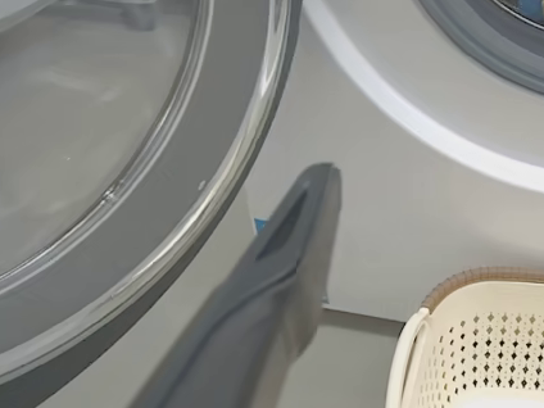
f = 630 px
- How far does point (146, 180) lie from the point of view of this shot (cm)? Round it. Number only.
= 35
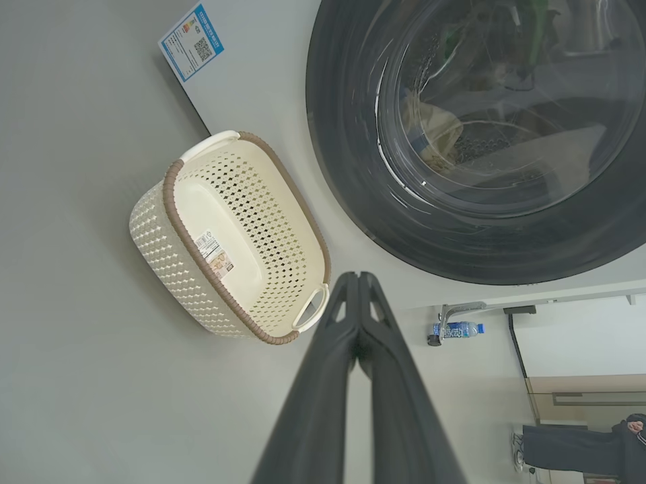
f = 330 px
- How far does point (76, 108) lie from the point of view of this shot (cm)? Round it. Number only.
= 44
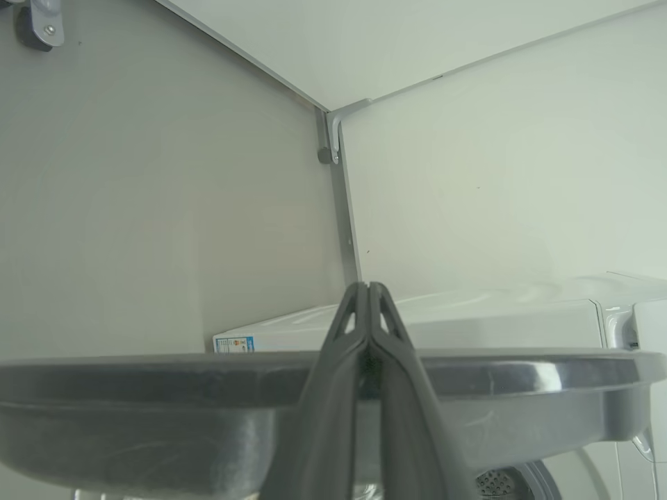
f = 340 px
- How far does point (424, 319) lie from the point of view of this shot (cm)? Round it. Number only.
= 49
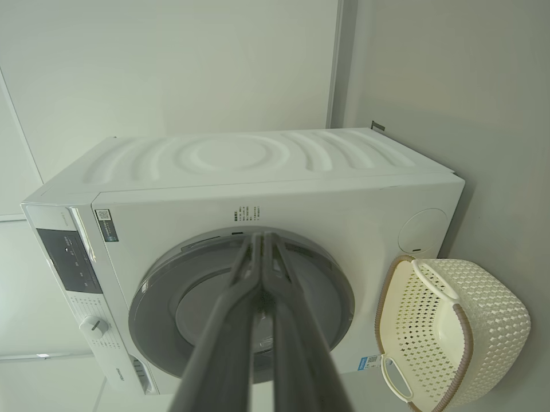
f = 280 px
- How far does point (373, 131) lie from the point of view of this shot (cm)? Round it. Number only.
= 85
